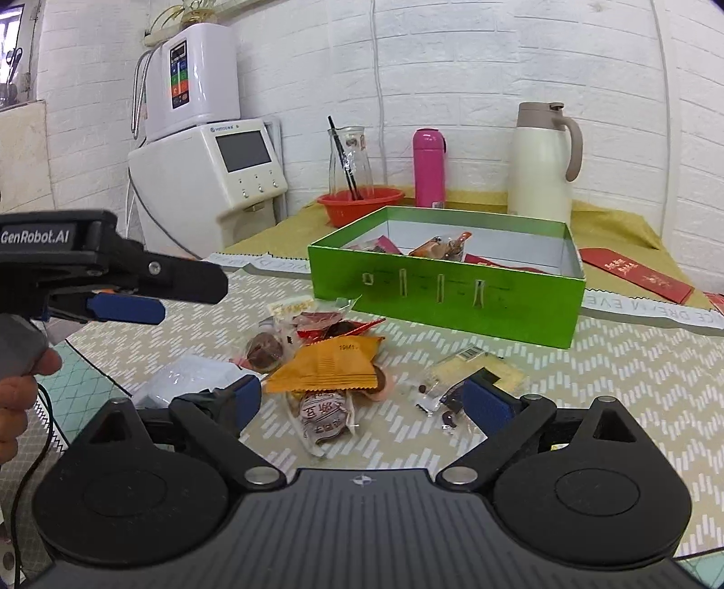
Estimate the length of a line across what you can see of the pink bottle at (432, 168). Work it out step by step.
Real span: about 6.3 cm
Edge pixels: (413, 168), (445, 168)
Apparent span = 445 - 413 = 32 px
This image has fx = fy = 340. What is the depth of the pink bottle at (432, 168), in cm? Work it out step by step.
Depth = focal length * real span / apparent span = 340 * 6.3 / 32 = 66.9 cm
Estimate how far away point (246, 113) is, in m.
0.83
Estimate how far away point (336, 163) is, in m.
0.64
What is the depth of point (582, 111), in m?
0.51
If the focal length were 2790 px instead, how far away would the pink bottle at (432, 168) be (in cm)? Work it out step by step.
Depth = focal length * real span / apparent span = 2790 * 6.3 / 32 = 549.3 cm
